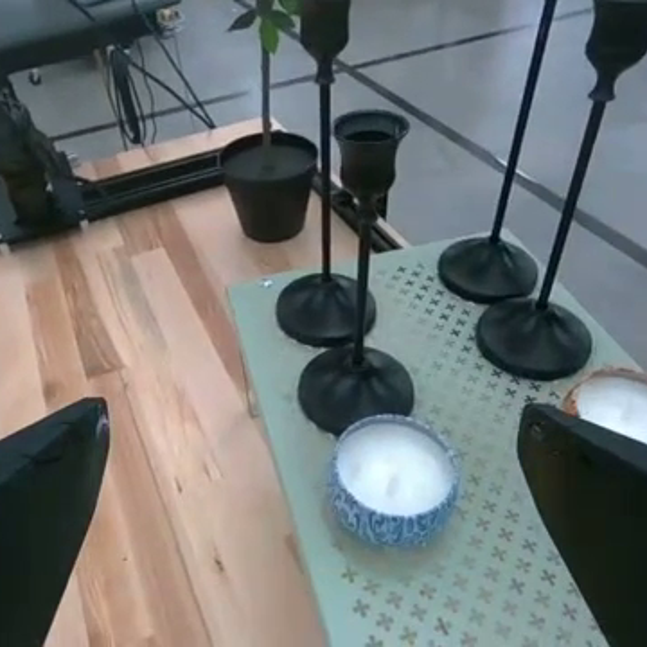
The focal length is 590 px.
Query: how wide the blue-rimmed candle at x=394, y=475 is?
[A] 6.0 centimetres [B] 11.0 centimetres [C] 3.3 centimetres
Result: [A]
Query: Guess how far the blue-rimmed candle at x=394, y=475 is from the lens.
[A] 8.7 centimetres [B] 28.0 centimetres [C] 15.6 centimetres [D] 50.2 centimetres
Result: [B]
